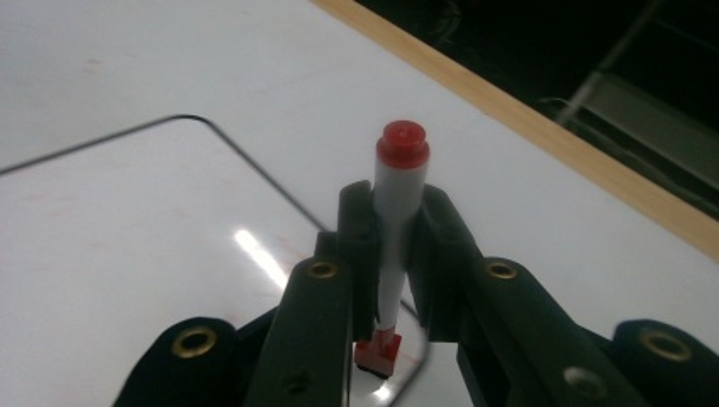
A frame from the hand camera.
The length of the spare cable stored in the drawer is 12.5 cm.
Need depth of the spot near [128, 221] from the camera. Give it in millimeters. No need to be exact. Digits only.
177

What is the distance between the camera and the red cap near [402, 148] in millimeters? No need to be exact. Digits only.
78

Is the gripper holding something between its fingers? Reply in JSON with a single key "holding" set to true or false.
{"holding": true}

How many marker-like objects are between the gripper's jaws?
There is one marker-like object between the jaws.

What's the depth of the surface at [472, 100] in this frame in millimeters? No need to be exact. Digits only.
372

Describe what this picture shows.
A dark gripper holds a white marker-like object with red ends above a white surface, where a glossy panel with a black edge lies near a wooden border.

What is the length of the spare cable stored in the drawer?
The spare cable stored in the drawer is 12.5 cm long.

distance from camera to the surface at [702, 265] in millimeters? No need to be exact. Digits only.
259

